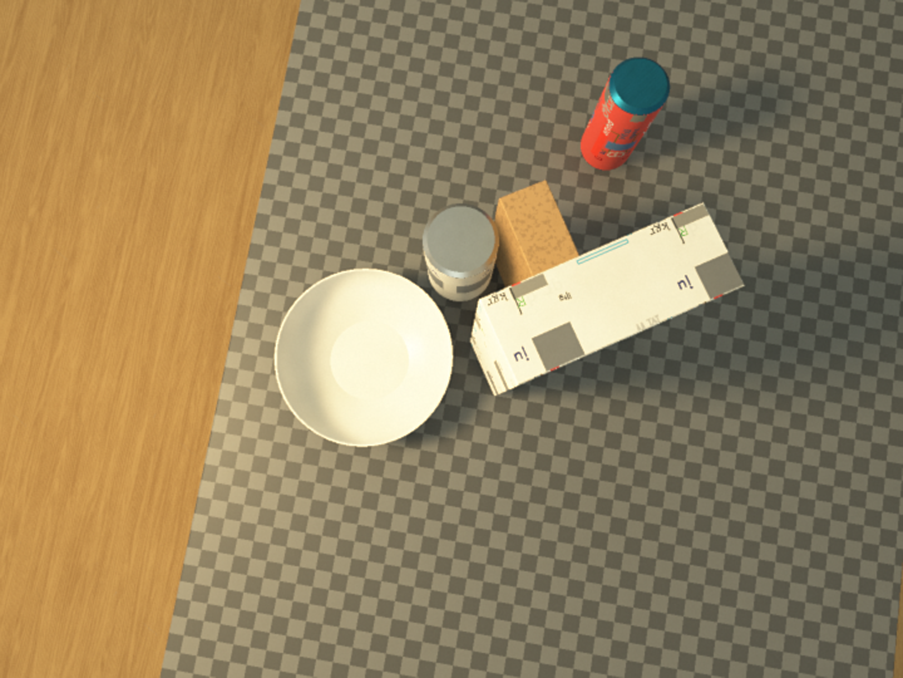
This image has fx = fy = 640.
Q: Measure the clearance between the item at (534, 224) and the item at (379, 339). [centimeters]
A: 7.3 centimetres
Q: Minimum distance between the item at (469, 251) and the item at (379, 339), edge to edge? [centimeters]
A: 1.4 centimetres
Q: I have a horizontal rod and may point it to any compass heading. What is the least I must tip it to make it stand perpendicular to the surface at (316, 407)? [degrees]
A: 51°
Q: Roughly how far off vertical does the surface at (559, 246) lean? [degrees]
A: 90°
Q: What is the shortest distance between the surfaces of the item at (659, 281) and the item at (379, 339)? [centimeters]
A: 2.0 centimetres
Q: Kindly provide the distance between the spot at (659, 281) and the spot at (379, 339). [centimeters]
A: 32.1 centimetres
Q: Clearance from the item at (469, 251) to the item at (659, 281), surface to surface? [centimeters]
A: 3.9 centimetres
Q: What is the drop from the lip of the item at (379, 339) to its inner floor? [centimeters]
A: 4.5 centimetres
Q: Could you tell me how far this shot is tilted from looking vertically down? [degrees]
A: 7°
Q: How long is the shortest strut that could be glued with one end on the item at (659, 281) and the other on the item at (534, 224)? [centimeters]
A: 0.6 centimetres
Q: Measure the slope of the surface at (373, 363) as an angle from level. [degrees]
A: 0°
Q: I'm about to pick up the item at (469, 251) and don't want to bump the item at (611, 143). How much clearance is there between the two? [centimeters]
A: 14.5 centimetres
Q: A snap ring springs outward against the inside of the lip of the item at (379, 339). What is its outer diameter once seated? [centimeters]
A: 16.8 centimetres
